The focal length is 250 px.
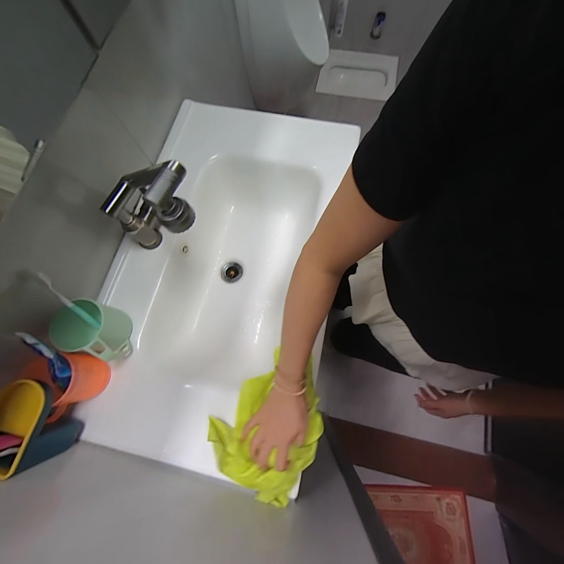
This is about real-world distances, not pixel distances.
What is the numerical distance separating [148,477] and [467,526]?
1.305 m

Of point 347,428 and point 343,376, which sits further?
point 343,376

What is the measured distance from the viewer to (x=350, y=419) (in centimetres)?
117.9

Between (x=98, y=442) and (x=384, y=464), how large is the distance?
44.76 inches

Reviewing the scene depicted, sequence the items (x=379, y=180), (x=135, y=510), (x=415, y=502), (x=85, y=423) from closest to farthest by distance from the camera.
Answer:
1. (x=379, y=180)
2. (x=135, y=510)
3. (x=85, y=423)
4. (x=415, y=502)

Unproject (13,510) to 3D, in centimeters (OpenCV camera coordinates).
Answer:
(-31.4, 26.8, 29.3)

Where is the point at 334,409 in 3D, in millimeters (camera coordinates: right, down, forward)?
(251, 614, 1207)

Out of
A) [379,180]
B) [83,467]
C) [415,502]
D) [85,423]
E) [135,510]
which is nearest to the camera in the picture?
[379,180]

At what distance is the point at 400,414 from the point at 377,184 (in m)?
1.299

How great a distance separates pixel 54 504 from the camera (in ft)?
1.031

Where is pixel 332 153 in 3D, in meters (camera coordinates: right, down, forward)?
(0.143, -0.362, 0.705)

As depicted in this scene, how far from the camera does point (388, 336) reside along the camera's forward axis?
17.35 inches

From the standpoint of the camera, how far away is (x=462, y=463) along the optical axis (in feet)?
3.549

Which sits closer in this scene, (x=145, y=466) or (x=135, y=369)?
(x=145, y=466)

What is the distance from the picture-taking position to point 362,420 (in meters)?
1.185

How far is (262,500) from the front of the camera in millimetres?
402

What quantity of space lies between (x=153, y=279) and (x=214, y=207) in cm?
25.1

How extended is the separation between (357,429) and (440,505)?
0.412 m

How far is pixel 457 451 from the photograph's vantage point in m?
1.101

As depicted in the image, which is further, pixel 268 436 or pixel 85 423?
pixel 85 423

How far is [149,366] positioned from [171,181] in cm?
36.6

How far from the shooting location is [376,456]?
1114 mm

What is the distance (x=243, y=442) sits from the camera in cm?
42.9
